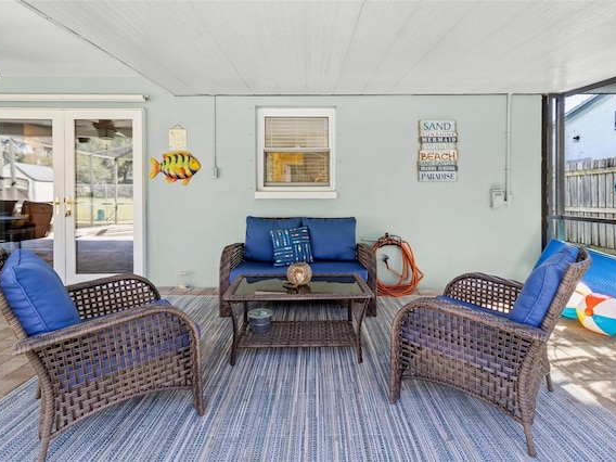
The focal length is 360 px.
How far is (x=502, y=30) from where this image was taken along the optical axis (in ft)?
8.83

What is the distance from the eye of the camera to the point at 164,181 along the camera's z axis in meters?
4.50

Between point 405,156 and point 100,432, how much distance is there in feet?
13.0

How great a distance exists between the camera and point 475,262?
14.8 feet

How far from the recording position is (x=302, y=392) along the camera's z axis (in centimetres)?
215

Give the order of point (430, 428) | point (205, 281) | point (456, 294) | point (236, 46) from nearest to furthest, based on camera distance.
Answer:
point (430, 428), point (456, 294), point (236, 46), point (205, 281)

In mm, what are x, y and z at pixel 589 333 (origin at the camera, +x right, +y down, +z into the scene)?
(2405, 876, 3020)

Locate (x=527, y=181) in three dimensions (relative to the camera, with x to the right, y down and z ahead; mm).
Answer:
(2750, -616, 4441)

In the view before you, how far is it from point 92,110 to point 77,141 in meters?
0.43

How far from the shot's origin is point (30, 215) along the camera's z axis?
4.56m

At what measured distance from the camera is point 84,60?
12.8 ft

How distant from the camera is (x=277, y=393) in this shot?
2141 mm

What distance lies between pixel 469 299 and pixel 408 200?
2197mm

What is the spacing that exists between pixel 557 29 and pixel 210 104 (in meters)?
3.56

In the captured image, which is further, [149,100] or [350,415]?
[149,100]

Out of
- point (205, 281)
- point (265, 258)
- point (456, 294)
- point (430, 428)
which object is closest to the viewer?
point (430, 428)

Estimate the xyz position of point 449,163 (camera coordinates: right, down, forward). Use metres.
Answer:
(1.76, -0.84, 4.44)

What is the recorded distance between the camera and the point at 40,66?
13.6 ft

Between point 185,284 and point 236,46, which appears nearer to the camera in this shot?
point 236,46

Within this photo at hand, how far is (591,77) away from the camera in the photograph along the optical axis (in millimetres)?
3725

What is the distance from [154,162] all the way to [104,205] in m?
0.83

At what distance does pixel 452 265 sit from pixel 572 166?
1.93 metres

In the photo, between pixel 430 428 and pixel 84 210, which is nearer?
pixel 430 428
